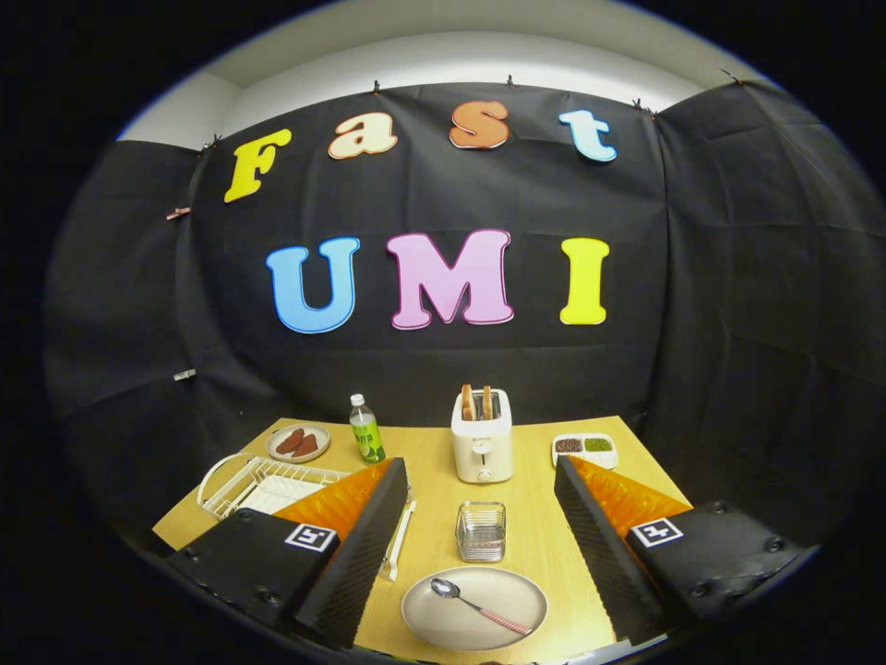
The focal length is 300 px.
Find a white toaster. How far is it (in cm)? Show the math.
Location: (481, 437)
Edges: (453, 437), (512, 435)
Apparent size = sqrt((512 - 453)**2 + (437 - 435)**2) = 59 px
Actual size ~ 11.5 cm
Depth = focal length * actual size / apparent size = 300 * 11.5 / 59 = 58.5 cm
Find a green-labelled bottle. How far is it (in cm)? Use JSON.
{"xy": [362, 421], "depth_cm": 61.9}
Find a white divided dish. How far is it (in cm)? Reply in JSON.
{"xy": [604, 458], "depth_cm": 62.9}
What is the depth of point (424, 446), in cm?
75.2
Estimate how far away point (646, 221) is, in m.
0.845
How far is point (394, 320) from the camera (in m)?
0.842
